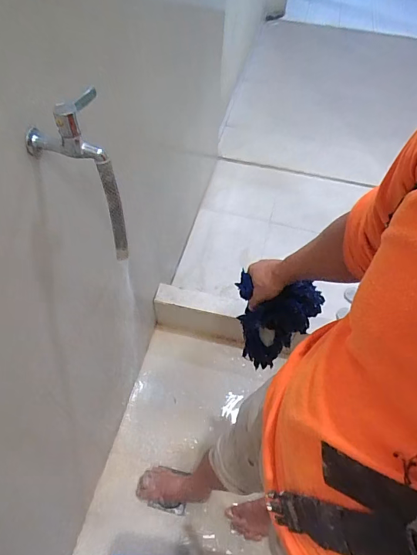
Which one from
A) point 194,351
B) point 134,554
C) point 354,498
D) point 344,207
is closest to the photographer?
point 354,498

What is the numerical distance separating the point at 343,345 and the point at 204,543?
3.327ft

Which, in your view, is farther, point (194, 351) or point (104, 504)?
point (194, 351)

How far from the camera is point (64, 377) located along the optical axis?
1.083m

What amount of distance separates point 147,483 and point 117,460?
0.155 meters

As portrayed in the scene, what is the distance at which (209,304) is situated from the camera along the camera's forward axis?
134.8cm

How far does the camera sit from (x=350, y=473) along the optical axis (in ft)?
0.909

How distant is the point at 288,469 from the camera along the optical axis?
35.5cm

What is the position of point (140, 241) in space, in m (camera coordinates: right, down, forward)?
(-0.360, -0.192, 1.960)

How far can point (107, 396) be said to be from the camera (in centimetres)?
119.2

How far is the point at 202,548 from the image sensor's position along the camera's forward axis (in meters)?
1.056

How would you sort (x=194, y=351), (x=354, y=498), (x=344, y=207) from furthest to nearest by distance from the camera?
(x=344, y=207), (x=194, y=351), (x=354, y=498)

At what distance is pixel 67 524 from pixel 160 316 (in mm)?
680

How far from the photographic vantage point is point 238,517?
1.101m

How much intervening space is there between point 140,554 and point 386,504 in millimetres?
1067

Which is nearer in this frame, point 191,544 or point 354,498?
point 354,498

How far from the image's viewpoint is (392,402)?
0.826 ft

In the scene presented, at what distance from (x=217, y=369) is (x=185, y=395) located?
6.01 inches

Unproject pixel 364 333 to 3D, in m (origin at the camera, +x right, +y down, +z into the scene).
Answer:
(0.120, 0.043, 0.285)

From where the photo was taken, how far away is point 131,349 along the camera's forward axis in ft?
4.306

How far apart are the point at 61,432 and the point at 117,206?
828mm

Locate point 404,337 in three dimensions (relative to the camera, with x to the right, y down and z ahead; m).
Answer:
(0.127, 0.039, 0.239)

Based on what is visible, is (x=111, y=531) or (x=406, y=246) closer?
(x=406, y=246)
